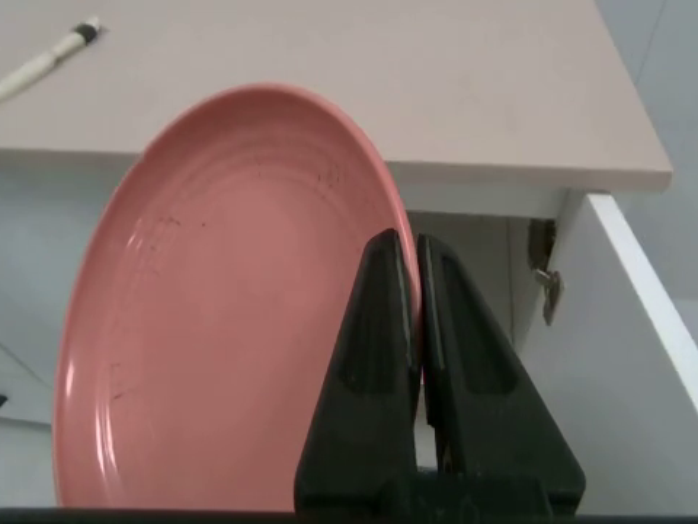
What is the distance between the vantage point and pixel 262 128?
6.27 inches

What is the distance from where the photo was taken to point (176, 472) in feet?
0.545

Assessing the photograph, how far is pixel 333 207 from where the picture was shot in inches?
5.75

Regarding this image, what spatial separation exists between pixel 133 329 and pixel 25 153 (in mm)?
333

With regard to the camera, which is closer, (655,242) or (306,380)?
(306,380)

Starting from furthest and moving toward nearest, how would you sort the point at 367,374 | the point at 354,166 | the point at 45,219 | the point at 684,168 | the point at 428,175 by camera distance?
the point at 684,168
the point at 45,219
the point at 428,175
the point at 354,166
the point at 367,374

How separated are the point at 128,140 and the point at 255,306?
324 millimetres

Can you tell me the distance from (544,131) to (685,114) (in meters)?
0.601

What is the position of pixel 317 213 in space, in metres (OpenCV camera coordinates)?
(-0.010, -0.015, 0.150)

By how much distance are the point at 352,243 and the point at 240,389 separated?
0.064 metres

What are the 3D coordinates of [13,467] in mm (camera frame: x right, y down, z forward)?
(-718, 442, 1056)

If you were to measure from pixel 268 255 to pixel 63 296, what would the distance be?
52.4 centimetres

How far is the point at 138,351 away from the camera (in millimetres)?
187

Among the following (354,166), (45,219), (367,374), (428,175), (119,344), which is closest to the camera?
(367,374)

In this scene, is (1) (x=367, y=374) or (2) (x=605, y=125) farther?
(2) (x=605, y=125)

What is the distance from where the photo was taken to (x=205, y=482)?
0.158 metres

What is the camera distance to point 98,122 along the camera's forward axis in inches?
17.91

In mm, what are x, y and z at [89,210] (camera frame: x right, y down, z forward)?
(-243, -49, 459)

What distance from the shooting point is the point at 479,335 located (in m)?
0.090

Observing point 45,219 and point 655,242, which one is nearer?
point 45,219

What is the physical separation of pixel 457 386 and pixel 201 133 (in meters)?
0.132

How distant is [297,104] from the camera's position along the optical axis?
147 mm

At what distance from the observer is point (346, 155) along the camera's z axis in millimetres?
140
